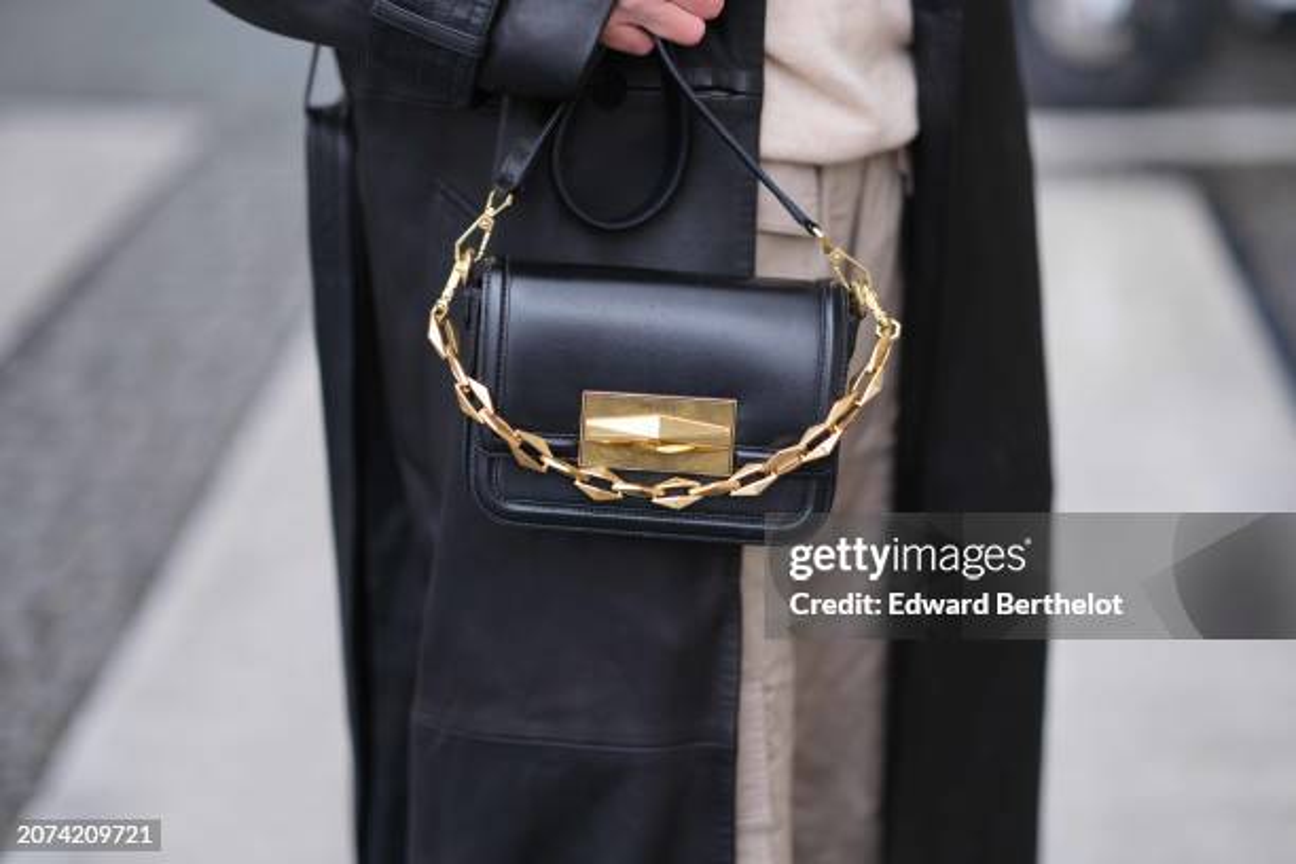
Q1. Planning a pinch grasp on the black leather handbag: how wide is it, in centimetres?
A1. 23cm

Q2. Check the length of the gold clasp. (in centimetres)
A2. 8cm

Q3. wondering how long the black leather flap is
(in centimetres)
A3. 20cm

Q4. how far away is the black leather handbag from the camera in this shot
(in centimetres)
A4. 138cm

